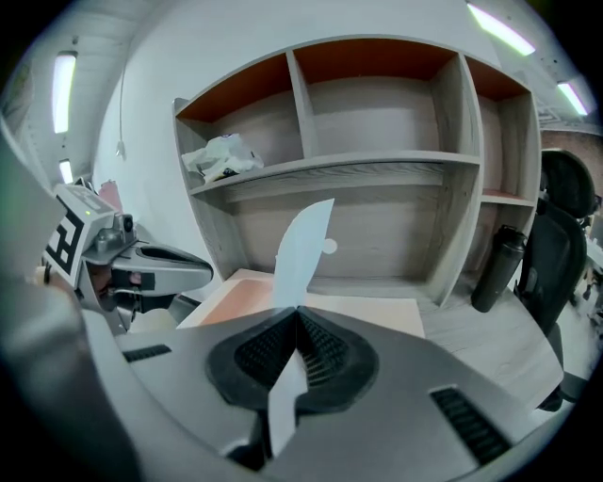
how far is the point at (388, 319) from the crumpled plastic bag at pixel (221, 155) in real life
distance from the crumpled plastic bag at pixel (221, 155) to the point at (388, 319) is roughly 50.1 centimeters

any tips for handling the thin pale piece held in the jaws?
Keep a light but steady grip and move slowly, since it looks thin and could bend or slip.

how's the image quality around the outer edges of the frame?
The edges are strongly fisheye-distorted and the corners go dark.

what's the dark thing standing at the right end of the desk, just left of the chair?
A black bottle or tumbler

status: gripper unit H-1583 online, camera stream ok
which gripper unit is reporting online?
H-1583

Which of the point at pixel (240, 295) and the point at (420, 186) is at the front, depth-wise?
Between the point at pixel (240, 295) and the point at (420, 186), the lens is nearest to the point at (420, 186).

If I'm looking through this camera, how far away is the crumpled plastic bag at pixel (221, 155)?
From the viewpoint of this photo, the crumpled plastic bag at pixel (221, 155) is 23.9 centimeters away.

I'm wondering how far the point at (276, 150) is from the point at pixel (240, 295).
Between the point at pixel (240, 295) and the point at (276, 150), the distance is 39.6 centimeters.

